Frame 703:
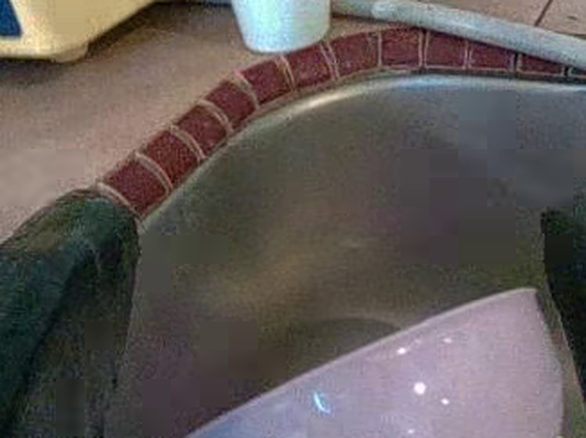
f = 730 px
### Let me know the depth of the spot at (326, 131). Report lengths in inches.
11.1 in

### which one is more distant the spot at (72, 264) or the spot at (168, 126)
the spot at (168, 126)

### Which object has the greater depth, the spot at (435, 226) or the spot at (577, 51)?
the spot at (435, 226)

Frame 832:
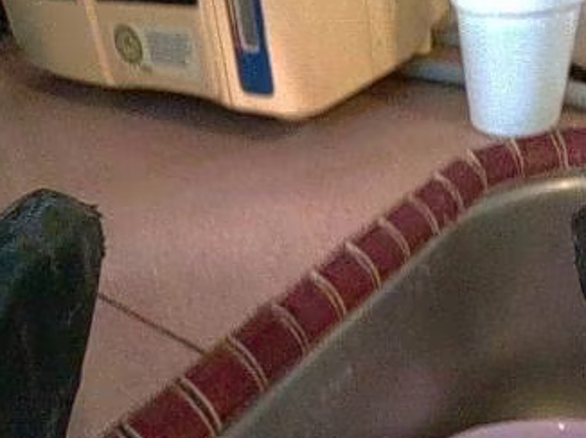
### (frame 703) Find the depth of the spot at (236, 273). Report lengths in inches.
10.7 in

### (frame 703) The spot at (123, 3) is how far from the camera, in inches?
11.3 in

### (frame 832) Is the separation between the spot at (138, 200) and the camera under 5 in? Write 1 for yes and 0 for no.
0

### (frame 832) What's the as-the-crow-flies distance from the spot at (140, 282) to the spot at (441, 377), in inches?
4.7 in

